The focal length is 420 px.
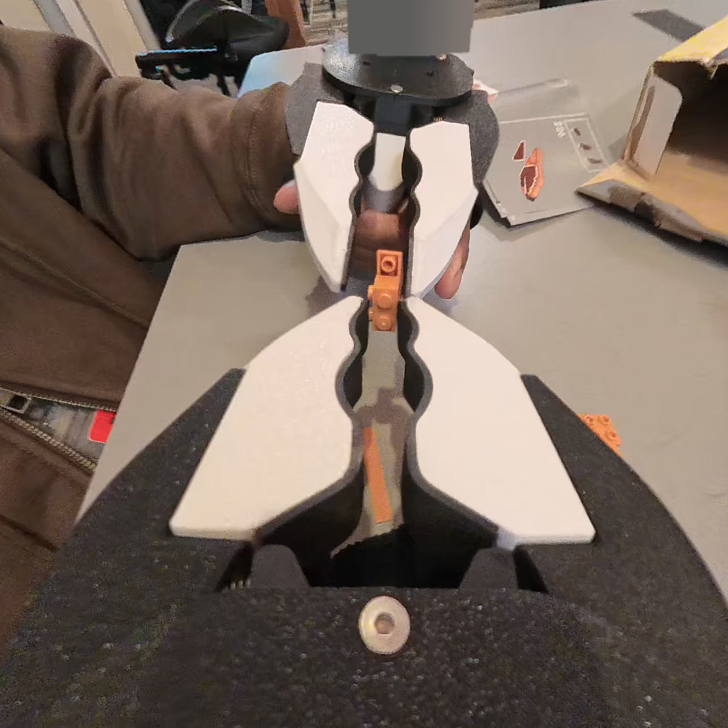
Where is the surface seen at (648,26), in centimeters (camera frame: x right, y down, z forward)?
(38.1, -45.2, 50.7)

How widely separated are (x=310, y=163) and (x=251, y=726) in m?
0.160

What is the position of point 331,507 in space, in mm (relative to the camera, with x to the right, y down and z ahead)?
(-5, 23, 72)

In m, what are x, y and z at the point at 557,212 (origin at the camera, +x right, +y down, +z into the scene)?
(0.149, -0.118, 0.306)

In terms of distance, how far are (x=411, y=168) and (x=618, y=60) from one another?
0.489m

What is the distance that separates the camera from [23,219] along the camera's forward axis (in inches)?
11.74

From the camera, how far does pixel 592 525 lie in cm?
6.6

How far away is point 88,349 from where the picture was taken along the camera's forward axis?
0.297m

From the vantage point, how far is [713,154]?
32.1 cm

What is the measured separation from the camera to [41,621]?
58 millimetres

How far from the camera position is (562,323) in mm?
249

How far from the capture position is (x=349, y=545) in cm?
19.6

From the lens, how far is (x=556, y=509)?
0.224 feet

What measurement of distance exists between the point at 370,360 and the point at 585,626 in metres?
0.209

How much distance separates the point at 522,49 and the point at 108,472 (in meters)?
0.648

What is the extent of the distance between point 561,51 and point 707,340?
474 millimetres

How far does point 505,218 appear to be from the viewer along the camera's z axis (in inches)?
12.43
